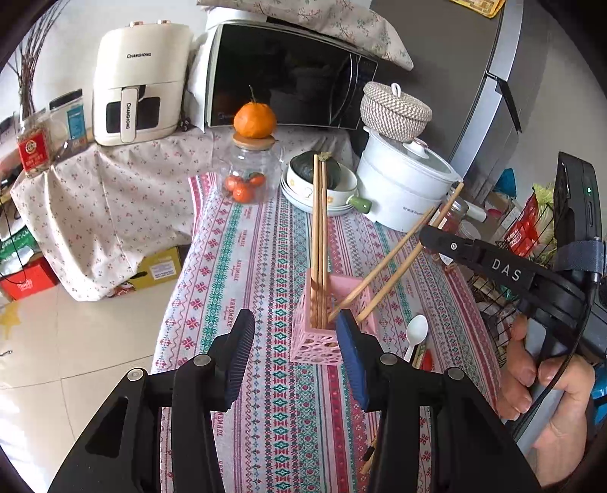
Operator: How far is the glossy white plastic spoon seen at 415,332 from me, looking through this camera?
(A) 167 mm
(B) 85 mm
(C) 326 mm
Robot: C
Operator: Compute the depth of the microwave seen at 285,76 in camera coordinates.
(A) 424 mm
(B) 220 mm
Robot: A
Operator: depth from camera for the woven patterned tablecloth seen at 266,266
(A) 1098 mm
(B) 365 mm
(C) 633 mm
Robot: B
